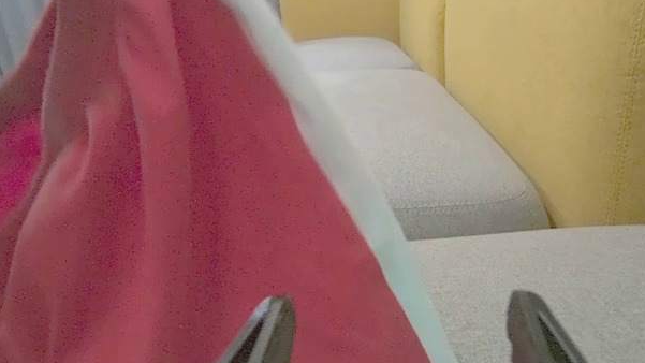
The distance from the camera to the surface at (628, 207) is 55.4cm.
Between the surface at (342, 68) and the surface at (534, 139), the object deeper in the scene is the surface at (342, 68).
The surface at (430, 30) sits 168.2cm from the camera.
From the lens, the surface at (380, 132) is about 86.9cm away.
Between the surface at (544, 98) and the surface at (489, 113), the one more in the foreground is the surface at (544, 98).
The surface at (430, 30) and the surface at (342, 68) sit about 29.5cm from each other.
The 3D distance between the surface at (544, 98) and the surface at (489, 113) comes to 31.3cm.
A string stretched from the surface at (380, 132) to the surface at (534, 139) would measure 24.3cm.
